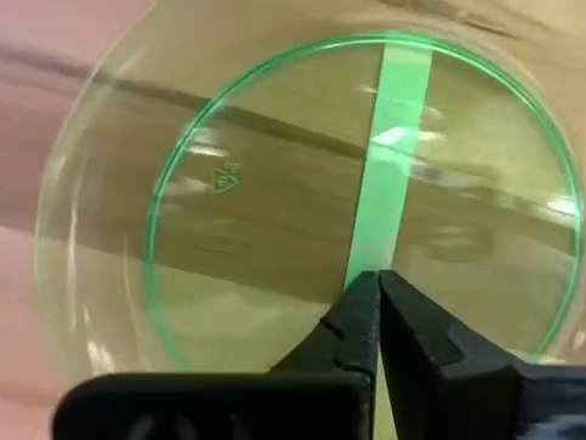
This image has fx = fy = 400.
| depth to the surface at (340, 78) | 3.6 in |
| the surface at (576, 243) ↔ the surface at (340, 78) distance | 3.1 in |
| spatial distance the surface at (581, 138) to the surface at (376, 218) | 2.2 in |
| the surface at (581, 138) depth value | 3.7 in |
| Euclidean distance the surface at (231, 279) to the surface at (278, 208) | 0.9 in |
| lens-to-surface at (278, 208) distance | 3.9 in |
